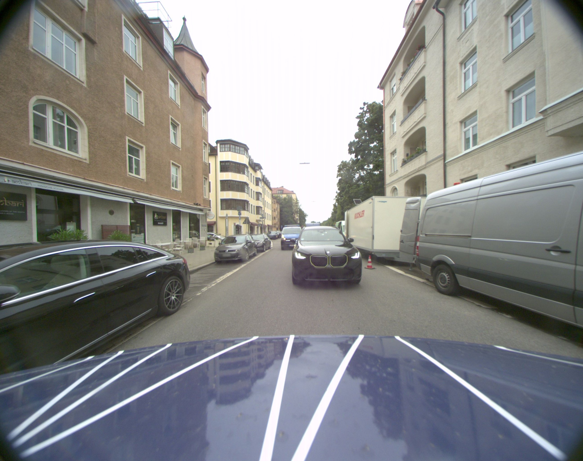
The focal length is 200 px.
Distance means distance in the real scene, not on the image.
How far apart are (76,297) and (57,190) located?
8769mm

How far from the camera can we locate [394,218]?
8378mm

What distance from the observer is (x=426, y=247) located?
5.52 meters

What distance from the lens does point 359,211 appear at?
35.0ft

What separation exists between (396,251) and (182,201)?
51.8 ft

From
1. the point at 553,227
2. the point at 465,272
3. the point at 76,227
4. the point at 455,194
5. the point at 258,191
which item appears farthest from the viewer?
the point at 258,191

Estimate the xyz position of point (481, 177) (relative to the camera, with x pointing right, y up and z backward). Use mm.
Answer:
(10279, 3021, -11154)

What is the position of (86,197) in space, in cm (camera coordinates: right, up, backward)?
(-885, 150, -881)

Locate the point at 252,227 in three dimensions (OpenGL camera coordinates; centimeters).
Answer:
(-847, 120, -4359)

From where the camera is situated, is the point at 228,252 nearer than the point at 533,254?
No

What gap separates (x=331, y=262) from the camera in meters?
5.34

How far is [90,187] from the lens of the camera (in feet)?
30.1

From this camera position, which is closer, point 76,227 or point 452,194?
point 452,194

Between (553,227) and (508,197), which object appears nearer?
(553,227)

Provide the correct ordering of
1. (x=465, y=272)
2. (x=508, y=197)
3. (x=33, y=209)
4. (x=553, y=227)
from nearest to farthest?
1. (x=553, y=227)
2. (x=508, y=197)
3. (x=465, y=272)
4. (x=33, y=209)

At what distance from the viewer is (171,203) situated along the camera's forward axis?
15.0 meters

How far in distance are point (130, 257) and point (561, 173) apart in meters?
6.50

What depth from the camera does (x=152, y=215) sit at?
13159 mm

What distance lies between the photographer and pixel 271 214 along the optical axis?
65.4m

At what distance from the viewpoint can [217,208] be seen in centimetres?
3498

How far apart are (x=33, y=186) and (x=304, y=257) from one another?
9.72 m

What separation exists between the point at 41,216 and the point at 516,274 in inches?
544

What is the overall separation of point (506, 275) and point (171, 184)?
1758 centimetres
